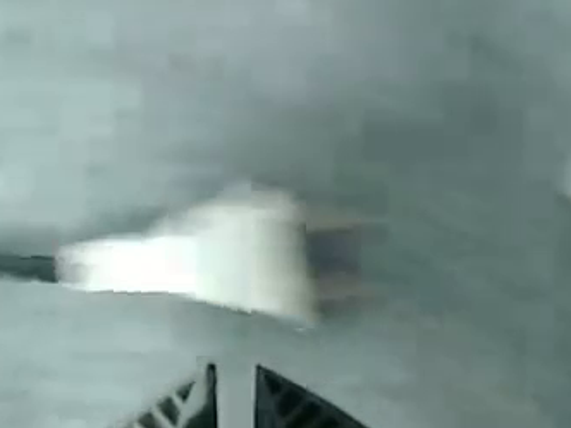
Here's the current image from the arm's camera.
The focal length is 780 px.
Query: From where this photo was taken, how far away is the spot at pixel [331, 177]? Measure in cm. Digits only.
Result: 13.5
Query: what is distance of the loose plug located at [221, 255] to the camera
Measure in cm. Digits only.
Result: 12.3
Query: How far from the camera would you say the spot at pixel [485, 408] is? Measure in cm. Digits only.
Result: 13.3
